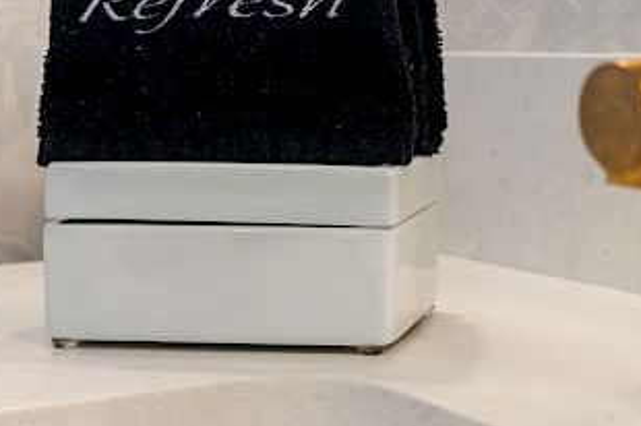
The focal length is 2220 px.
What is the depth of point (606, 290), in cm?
92.6
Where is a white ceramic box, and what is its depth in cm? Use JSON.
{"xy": [240, 251], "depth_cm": 80.3}
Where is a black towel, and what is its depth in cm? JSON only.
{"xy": [238, 27], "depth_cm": 80.3}
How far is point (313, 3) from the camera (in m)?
0.803
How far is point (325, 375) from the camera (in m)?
0.775
